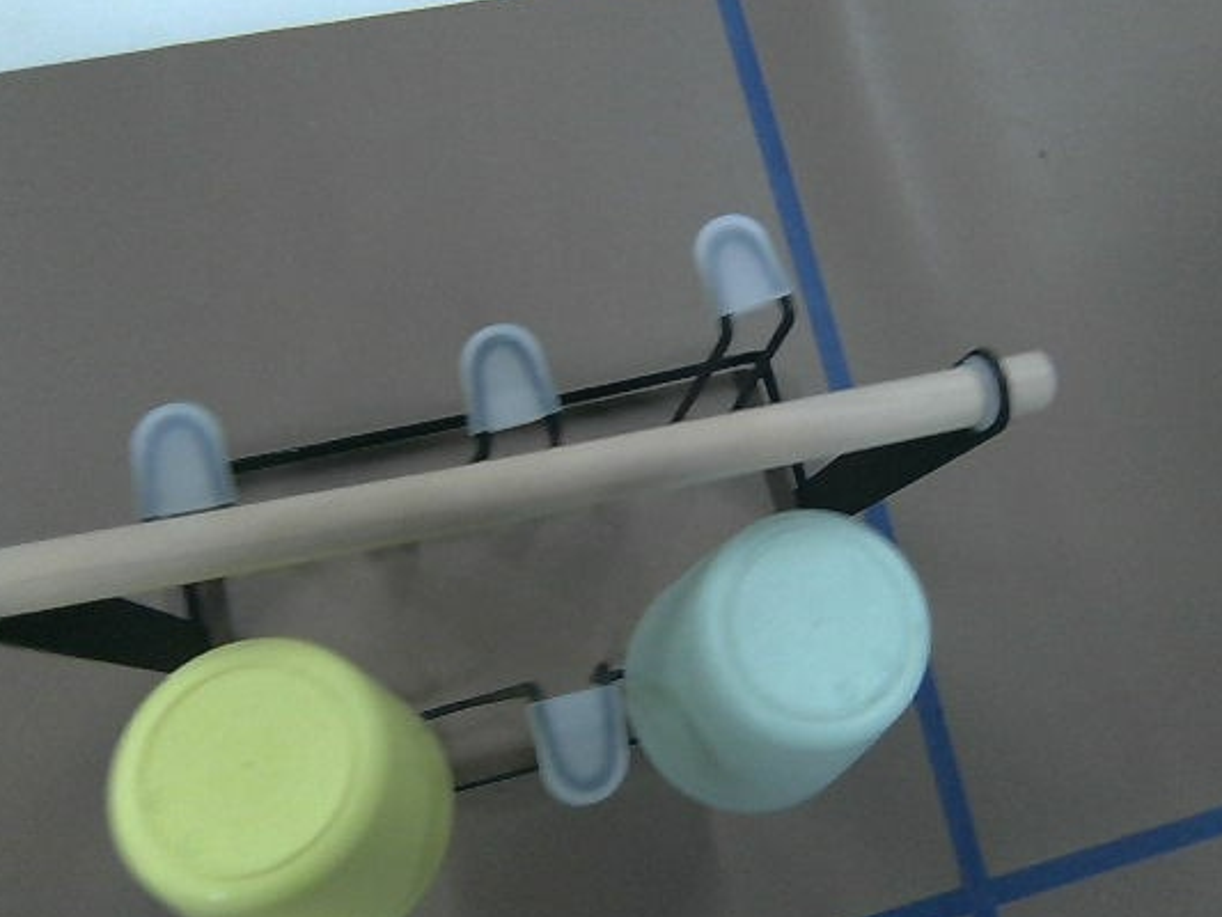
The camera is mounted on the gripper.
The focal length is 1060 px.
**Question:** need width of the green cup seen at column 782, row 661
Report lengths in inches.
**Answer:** Approximately 2.3 in

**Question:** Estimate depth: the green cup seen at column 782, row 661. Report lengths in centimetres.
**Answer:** Approximately 25.1 cm

